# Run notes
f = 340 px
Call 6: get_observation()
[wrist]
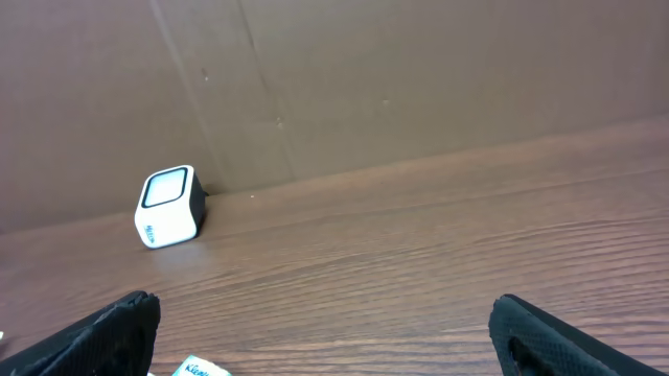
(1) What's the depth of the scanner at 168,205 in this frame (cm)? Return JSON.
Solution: {"value_cm": 52.9}
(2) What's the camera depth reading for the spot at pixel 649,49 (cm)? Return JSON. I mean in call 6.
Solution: {"value_cm": 50.7}
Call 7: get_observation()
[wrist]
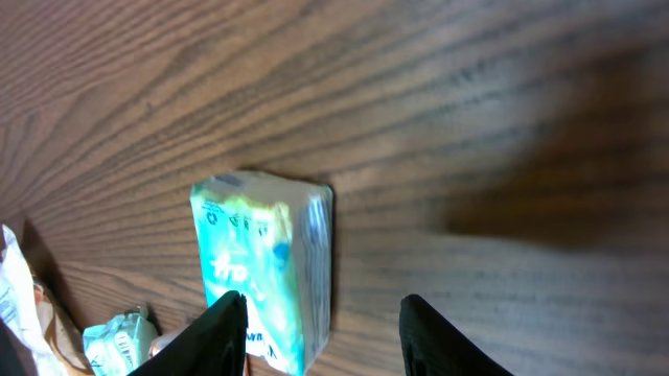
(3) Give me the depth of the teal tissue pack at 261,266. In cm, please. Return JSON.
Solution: {"value_cm": 12.0}
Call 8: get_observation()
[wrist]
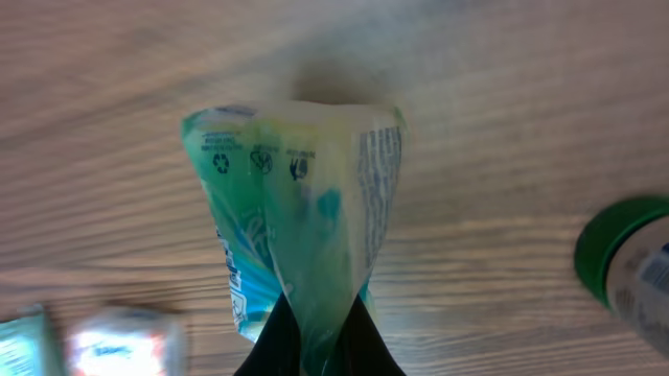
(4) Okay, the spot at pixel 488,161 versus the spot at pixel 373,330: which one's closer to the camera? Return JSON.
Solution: {"value": "spot at pixel 373,330"}
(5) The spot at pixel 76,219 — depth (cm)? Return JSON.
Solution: {"value_cm": 19.7}
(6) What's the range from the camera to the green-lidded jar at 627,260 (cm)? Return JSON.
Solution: {"value_cm": 15.9}
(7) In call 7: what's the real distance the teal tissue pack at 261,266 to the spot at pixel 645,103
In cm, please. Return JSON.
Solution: {"value_cm": 11.6}
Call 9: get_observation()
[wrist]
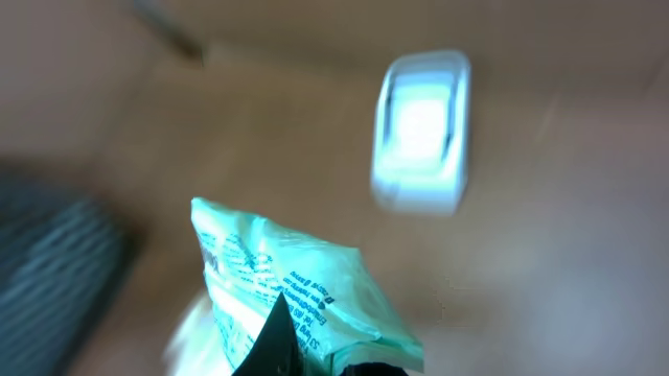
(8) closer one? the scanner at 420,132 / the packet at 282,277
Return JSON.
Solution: {"value": "packet"}
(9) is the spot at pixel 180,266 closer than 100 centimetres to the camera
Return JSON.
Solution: {"value": true}
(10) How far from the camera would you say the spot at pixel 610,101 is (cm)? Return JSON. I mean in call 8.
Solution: {"value_cm": 16.7}
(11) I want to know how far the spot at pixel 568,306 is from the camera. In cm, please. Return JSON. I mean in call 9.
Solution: {"value_cm": 30.5}
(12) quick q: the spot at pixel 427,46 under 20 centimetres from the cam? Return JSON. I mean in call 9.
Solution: {"value": false}
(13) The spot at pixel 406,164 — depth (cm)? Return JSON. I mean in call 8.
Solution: {"value_cm": 18.0}
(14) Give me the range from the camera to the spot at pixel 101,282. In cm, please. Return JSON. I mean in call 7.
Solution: {"value_cm": 26.5}
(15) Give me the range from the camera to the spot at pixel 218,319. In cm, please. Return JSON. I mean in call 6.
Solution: {"value_cm": 36.9}
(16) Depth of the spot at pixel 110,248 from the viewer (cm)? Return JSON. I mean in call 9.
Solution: {"value_cm": 53.3}
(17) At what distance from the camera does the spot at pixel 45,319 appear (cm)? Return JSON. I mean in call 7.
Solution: {"value_cm": 29.1}
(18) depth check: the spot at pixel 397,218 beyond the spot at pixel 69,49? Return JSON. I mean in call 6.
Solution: {"value": false}
